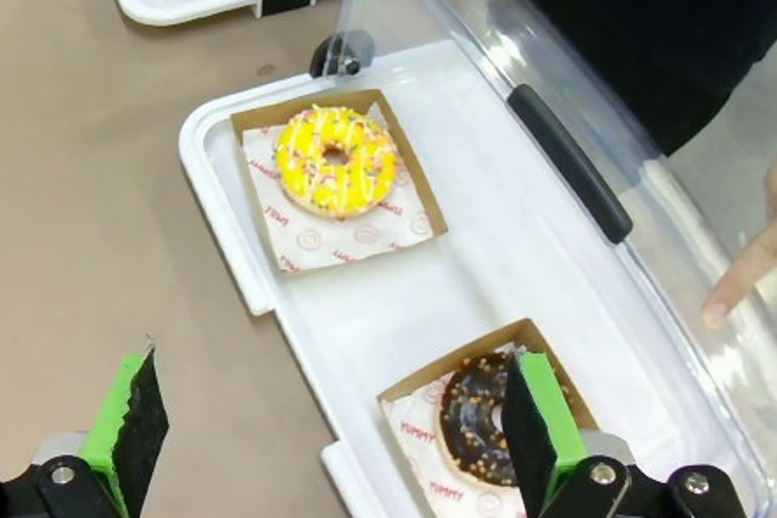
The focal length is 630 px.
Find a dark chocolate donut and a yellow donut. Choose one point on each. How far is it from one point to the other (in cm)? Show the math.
Dark chocolate donut: at (476, 389), depth ≈ 38.6 cm
Yellow donut: at (331, 188), depth ≈ 46.5 cm
Difference across the image ≈ 15.9 cm
Depth difference = 46.5 − 38.6 = 7.9 cm
Straight-line distance = √(difference across the image² + depth difference²) = √(15.9² + 7.9²) = 17.8 cm
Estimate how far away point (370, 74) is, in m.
0.538
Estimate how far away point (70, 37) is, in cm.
55.7
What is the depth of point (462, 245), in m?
0.481
